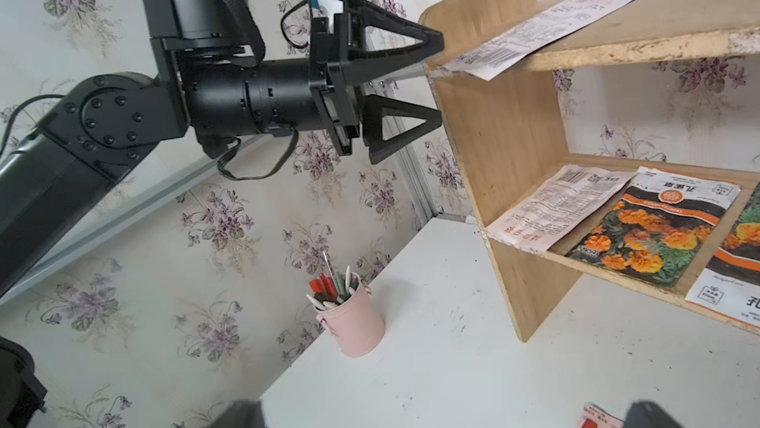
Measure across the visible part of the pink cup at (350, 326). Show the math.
True size ≈ 8.6 cm
Opposite edges: (334, 338), (375, 309)
Size in the image = √((375 − 334)² + (338 − 309)²) = 50 px
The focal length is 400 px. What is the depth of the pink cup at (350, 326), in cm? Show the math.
Depth = focal length × true size ÷ size in the image = 400 × 8.6 ÷ 50 = 68.8 cm
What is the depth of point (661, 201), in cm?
44.8
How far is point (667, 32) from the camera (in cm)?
25.8
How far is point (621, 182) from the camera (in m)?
0.499
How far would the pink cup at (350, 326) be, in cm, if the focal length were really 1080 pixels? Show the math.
Depth = focal length × true size ÷ size in the image = 1080 × 8.6 ÷ 50 = 185.8 cm
